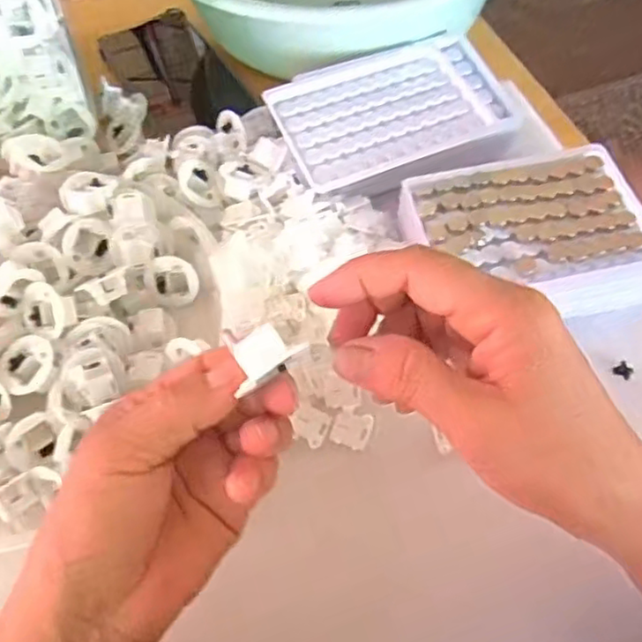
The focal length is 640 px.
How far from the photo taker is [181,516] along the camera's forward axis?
0.836 ft

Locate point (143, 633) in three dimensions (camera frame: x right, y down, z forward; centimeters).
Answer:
(-6.5, 11.4, 23.4)

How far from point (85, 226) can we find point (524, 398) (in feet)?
0.905

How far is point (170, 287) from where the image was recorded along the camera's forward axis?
39.3 centimetres

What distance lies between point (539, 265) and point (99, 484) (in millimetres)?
253

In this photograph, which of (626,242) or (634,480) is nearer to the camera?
(634,480)

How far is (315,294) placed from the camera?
243 mm

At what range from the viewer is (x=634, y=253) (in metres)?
0.356

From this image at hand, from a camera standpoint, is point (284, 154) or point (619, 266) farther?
point (284, 154)

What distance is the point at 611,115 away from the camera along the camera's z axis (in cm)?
145.6

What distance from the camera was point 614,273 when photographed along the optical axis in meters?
0.355

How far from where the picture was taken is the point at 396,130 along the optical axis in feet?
1.360

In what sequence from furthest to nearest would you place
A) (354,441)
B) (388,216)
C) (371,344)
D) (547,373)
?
(388,216) → (354,441) → (371,344) → (547,373)

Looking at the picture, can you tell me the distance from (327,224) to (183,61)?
283mm

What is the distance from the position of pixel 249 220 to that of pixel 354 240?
6.7 cm

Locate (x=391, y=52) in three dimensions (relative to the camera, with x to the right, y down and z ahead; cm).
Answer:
(5.1, -19.4, 46.3)

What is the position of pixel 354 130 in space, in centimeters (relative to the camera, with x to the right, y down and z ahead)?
(2.2, -12.3, 41.5)

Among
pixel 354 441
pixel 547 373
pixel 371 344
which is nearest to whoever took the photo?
pixel 547 373

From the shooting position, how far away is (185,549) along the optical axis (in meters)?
0.248

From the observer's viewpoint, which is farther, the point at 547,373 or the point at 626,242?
the point at 626,242

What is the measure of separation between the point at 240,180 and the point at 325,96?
0.086 m

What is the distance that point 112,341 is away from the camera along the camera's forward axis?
0.365 meters

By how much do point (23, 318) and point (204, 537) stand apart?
0.591 ft
